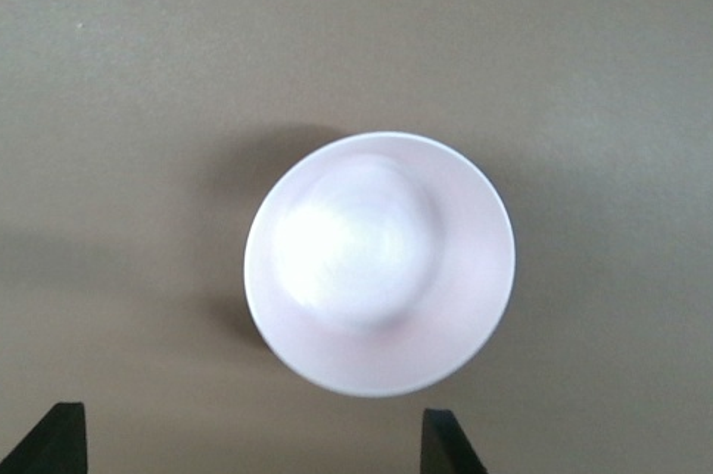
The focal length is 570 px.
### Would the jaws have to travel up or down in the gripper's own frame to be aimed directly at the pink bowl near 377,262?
up

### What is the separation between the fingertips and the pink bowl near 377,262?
approximately 150mm

